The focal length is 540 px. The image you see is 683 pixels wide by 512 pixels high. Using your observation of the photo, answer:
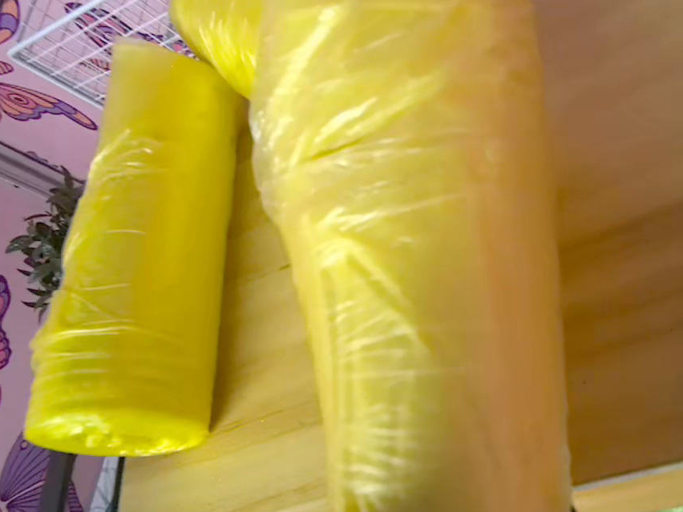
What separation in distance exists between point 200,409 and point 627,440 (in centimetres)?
13.3

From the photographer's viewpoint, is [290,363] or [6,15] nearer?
[290,363]

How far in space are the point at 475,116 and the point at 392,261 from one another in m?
0.022

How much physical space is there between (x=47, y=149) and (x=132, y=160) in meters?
0.710

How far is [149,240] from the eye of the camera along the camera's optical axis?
194 millimetres

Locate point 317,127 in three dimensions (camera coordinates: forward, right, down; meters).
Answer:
(0.080, -0.003, -0.017)

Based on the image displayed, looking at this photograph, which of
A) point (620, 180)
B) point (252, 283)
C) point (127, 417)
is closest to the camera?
point (620, 180)

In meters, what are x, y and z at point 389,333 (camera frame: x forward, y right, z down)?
(0.074, 0.007, 0.010)

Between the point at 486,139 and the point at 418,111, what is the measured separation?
0.010 metres

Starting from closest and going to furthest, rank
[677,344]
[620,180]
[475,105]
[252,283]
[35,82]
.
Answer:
[475,105]
[677,344]
[620,180]
[252,283]
[35,82]

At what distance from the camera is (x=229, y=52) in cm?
21.1

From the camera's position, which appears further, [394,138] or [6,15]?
[6,15]

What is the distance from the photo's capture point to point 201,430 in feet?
0.641

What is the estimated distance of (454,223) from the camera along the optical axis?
0.073 m

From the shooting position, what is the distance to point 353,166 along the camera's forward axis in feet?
0.252

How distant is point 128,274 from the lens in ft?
0.618

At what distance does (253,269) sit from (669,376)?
150 mm

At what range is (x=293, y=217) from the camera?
0.271ft

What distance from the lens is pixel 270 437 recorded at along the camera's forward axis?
18.4 cm

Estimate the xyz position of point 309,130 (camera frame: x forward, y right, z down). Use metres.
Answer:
(0.080, -0.004, -0.017)

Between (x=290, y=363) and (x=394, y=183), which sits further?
(x=290, y=363)

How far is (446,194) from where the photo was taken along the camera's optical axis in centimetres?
7.3

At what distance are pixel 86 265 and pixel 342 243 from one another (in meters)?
0.139
